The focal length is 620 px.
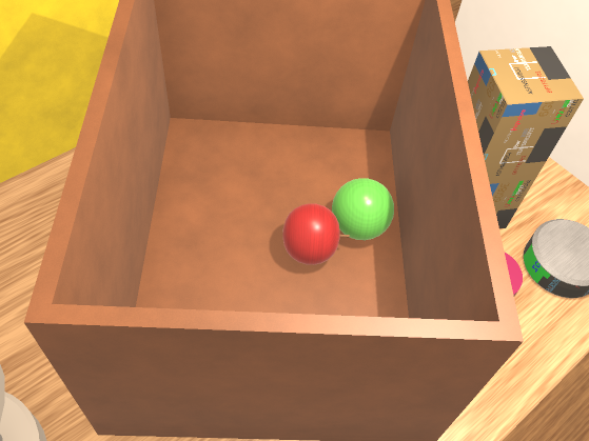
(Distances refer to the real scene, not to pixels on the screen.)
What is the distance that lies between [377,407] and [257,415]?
0.317ft

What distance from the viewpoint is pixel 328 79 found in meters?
0.711

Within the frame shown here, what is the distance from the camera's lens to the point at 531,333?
2.052 feet

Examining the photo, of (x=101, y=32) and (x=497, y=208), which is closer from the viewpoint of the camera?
(x=497, y=208)

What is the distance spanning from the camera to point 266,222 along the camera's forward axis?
2.237ft

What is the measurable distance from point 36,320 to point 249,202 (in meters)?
0.356

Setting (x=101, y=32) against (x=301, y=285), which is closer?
(x=301, y=285)

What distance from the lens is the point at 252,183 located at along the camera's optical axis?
2.339 ft

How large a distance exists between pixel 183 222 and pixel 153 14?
0.218m

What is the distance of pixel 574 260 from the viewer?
63.9 centimetres

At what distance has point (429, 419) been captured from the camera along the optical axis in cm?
49.8

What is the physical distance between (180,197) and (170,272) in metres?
0.098

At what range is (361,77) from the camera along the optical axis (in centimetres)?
70.7

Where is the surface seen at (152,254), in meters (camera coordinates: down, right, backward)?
(0.035, -0.149, -0.649)

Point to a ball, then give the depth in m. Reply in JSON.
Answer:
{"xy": [362, 208], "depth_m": 0.626}

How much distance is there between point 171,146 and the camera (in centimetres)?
73.8

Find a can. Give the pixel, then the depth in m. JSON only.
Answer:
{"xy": [567, 258], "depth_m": 0.640}

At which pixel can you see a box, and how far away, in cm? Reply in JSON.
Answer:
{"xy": [519, 118], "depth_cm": 54.6}

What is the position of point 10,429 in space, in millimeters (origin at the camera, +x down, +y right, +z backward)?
(171, -232, -505)
